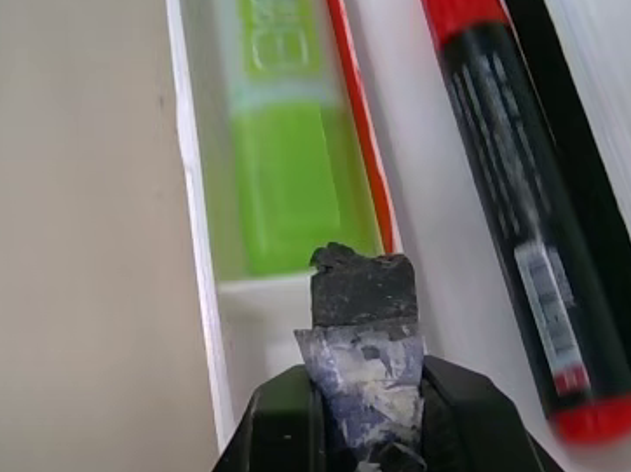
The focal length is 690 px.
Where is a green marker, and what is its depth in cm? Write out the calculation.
Pixel: (297, 155)
Edge pixels: (227, 92), (338, 76)
Size in the image = √((338 - 227)² + (92 - 76)²) = 112 px
True size ≈ 2.4 cm
Depth = focal length × true size / size in the image = 690 × 2.4 / 112 = 14.8 cm
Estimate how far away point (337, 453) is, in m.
0.086
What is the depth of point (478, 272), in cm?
15.2
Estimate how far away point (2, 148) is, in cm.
16.4
